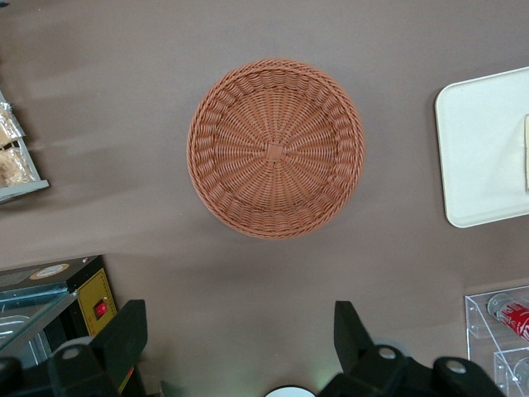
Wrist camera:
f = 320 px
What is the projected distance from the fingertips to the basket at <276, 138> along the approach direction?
About 16.7 in

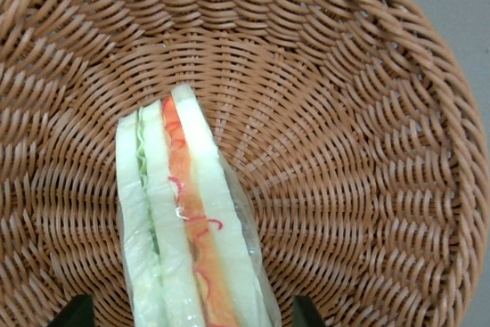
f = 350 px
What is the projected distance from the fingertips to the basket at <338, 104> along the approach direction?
About 2.4 in

